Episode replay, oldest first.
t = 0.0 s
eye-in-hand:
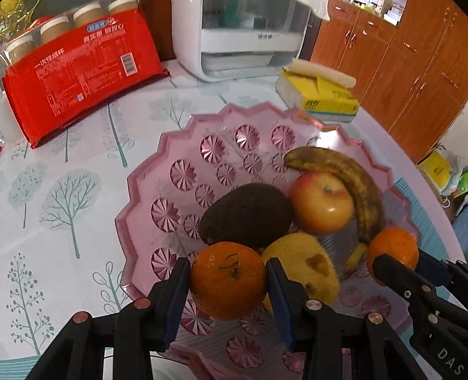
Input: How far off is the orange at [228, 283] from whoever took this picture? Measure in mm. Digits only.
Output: 95
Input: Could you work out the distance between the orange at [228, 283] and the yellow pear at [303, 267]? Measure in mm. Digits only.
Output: 64
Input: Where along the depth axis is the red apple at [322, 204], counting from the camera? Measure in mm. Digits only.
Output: 176
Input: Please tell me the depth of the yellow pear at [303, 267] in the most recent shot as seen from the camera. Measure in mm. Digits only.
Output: 134
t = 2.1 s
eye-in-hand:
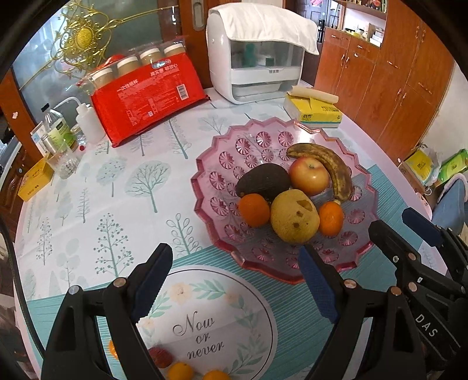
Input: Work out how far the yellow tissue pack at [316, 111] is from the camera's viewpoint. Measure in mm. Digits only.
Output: 364
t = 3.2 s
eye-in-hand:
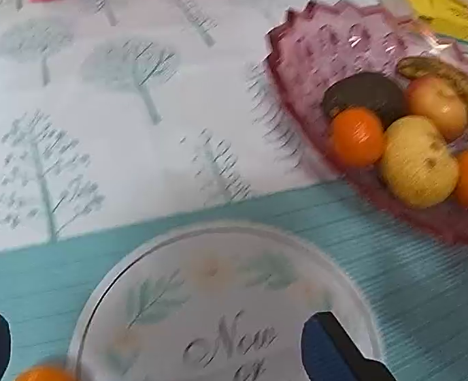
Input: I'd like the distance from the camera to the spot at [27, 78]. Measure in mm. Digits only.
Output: 347
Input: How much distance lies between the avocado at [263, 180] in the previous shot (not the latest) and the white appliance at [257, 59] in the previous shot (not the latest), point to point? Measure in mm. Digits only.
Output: 345
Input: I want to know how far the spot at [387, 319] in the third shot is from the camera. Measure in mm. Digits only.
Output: 275
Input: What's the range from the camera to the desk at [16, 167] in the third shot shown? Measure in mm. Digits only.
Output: 289
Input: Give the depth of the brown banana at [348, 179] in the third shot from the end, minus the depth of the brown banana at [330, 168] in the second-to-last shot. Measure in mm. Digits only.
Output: -59
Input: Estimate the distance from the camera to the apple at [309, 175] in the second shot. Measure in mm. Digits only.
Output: 247
